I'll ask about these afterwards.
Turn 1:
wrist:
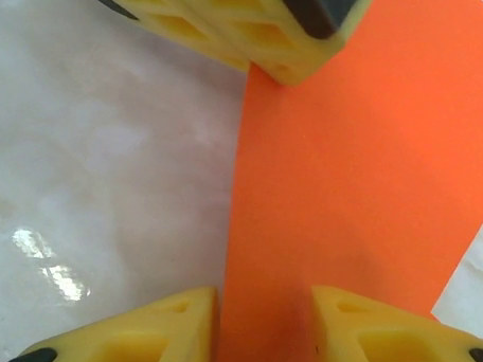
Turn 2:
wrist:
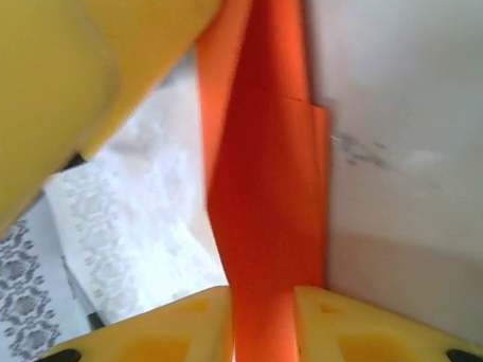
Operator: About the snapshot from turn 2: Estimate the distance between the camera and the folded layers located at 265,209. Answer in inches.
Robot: Roughly 3.7 inches from the viewpoint.
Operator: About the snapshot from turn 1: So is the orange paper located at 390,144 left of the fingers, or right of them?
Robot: Going by the photo, right.
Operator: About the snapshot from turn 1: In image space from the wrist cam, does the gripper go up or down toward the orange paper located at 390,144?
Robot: Looks like up.
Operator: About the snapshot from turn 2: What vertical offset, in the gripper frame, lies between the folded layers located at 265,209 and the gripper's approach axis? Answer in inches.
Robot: 0.8 inches up in the tool frame.
